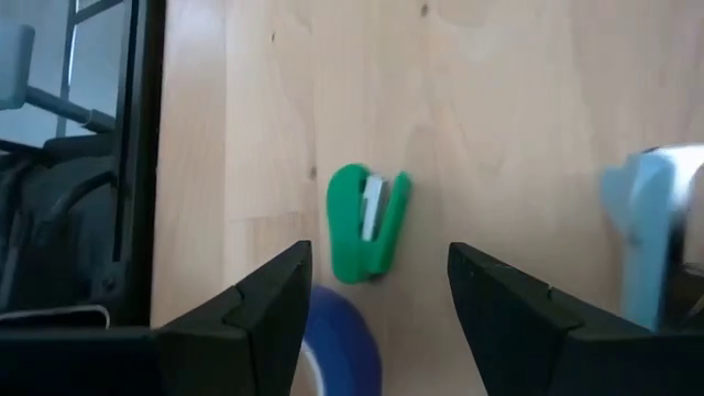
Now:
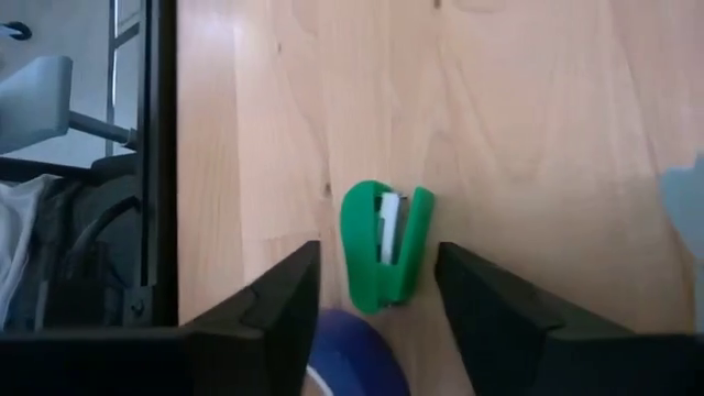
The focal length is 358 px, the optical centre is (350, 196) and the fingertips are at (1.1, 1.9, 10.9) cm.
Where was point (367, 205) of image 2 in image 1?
[353, 188]
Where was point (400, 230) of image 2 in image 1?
[382, 210]
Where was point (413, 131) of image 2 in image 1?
[396, 124]
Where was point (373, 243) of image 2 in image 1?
[356, 222]
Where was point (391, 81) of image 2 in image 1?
[378, 78]
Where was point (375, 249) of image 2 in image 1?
[358, 227]
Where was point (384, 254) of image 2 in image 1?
[366, 231]
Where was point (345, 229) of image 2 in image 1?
[331, 210]
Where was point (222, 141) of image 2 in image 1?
[209, 124]
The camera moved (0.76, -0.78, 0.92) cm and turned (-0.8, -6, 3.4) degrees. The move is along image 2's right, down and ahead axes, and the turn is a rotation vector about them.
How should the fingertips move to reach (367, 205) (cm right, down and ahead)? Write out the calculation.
In image 1: (353, 188)
Lens distortion: small
Without the rotation = (353, 188) rotated by (0.8, 6, -3.4) degrees = (390, 182)
Parallax in x = 390 − 367 = 23 px
Pixels from centre = 390 − 350 = 40 px
Depth = (focal length × move right − pixels from centre × move ahead) ÷ parallax = (358 × 0.76 − 40 × 0.92) ÷ 23 = (272.08 − 36.8) ÷ 23 = 235.28 ÷ 23 = 10.2 cm
Right of the camera = (x − centre x) × depth ÷ focal length = (367 − 350) × 10.2 ÷ 358 = 0.5 cm
Down from the camera = (y − centre y) × depth ÷ focal length = (205 − 196) × 10.2 ÷ 358 = 0.3 cm
Offset = (right, down, depth) − fingertips = (0.5, 0.3, 10.2) − (1.1, 1.9, 10.9) = (-0.6, -1.6, -0.7) cm
Would closing now pinch that exact spot? maybe
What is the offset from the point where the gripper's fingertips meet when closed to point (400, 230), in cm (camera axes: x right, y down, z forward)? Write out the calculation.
In image 1: (382, 210)
Lens distortion: small
Without the rotation = (382, 210) rotated by (0.8, 6, -3.4) degrees = (421, 202)
Parallax in y = 202 − 230 = -28 px
Pixels from centre = 202 − 196 = 6 px
Depth = (focal length × move down − pixels from centre × move ahead) ÷ parallax = (358 × (-0.78) − 6 × 0.92) ÷ (-28) = (-279.24 − 5.52) ÷ (-28) = -284.76 ÷ (-28) = 10.2 cm
Right of the camera = (x − centre x) × depth ÷ focal length = (400 − 350) × 10.2 ÷ 358 = 1.4 cm
Down from the camera = (y − centre y) × depth ÷ focal length = (230 − 196) × 10.2 ÷ 358 = 1.0 cm
Offset = (right, down, depth) − fingertips = (1.4, 1.0, 10.2) − (1.1, 1.9, 10.9) = (0.3, -0.9, -0.7) cm
Would closing now pinch that exact spot? maybe
